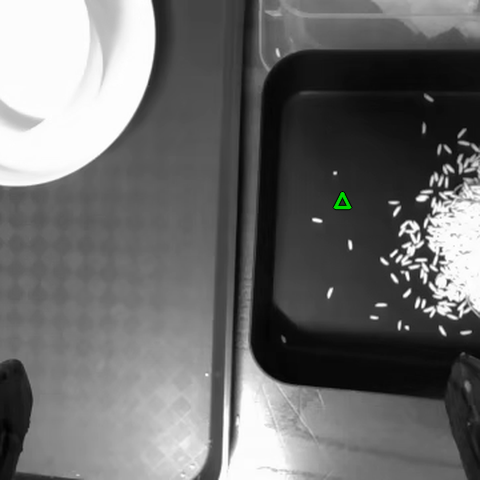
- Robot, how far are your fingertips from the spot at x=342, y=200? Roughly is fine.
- 8 inches.
